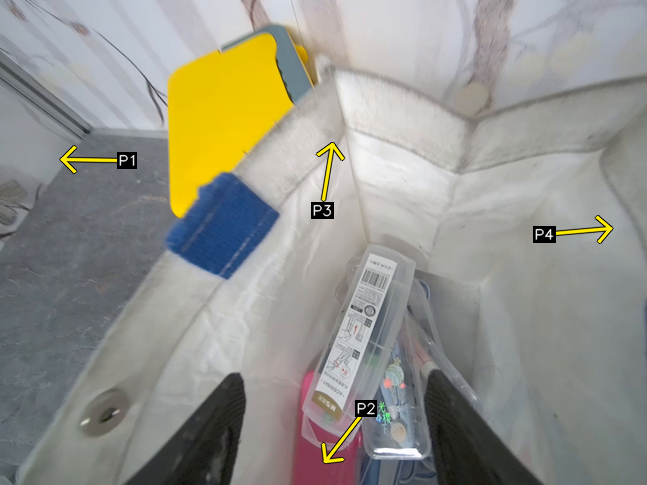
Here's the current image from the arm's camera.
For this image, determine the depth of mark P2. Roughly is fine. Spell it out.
twenty centimetres

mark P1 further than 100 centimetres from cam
nope

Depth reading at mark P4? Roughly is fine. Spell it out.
ten centimetres

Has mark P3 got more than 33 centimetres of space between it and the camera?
nope

